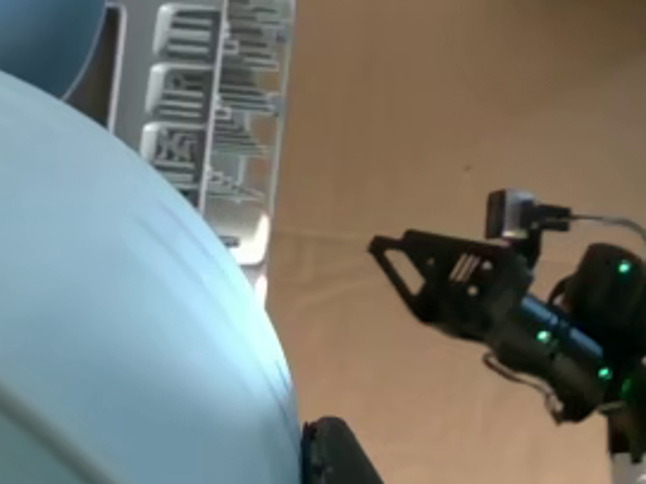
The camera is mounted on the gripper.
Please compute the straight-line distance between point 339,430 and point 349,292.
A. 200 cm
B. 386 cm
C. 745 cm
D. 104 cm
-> D. 104 cm
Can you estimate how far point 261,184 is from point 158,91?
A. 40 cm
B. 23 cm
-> A. 40 cm
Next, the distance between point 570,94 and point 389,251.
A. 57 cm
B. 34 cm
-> A. 57 cm
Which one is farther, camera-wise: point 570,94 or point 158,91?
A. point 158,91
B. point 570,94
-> B. point 570,94
